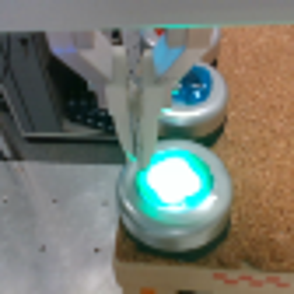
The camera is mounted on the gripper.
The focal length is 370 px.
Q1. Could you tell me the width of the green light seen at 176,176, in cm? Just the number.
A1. 4.2

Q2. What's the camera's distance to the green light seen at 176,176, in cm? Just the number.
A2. 21.2

